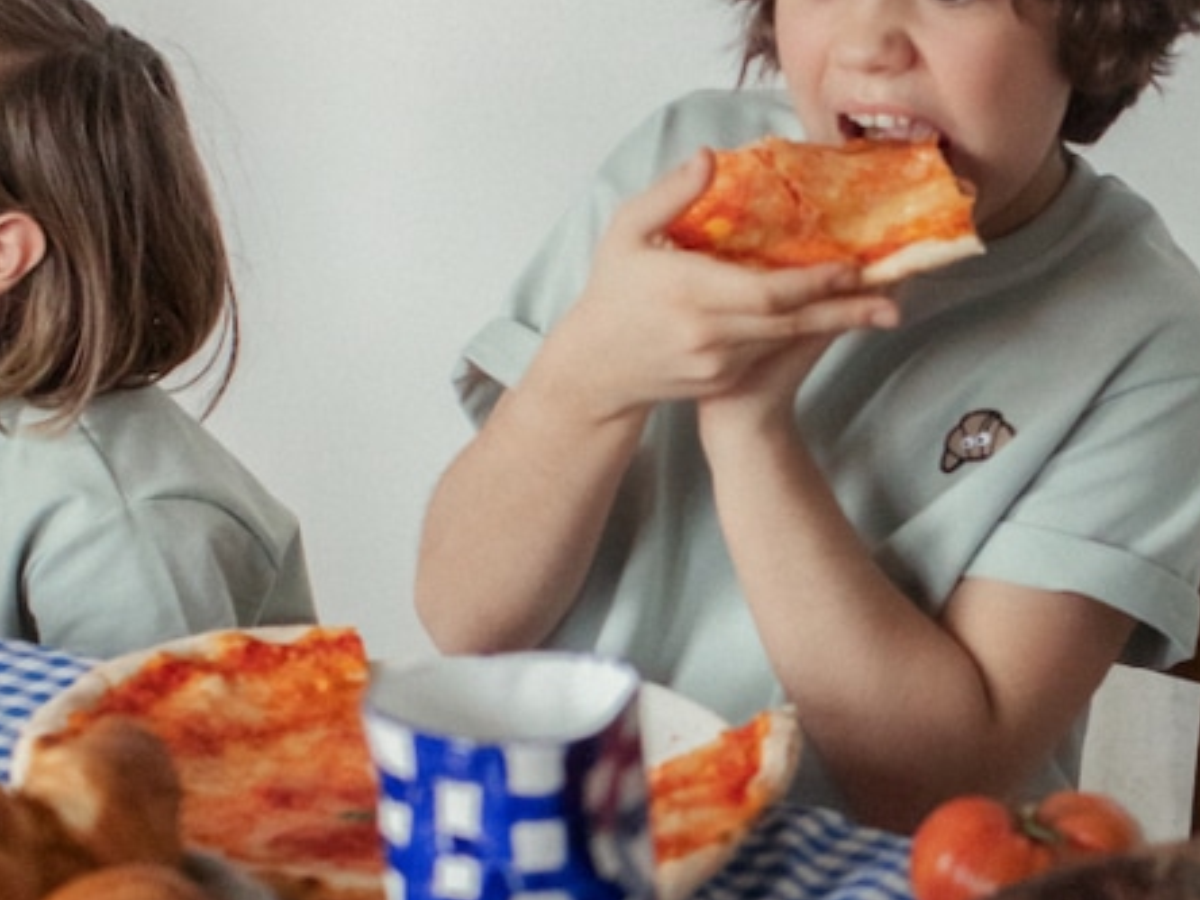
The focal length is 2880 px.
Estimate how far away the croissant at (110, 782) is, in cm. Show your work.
Edge pixels: (19, 790), (180, 790)
Actual size ≈ 6.6 cm
Apparent size = 180 - 19 = 161 px
Depth = focal length × actual size / apparent size = 2880 × 6.6 / 161 = 118.1 cm
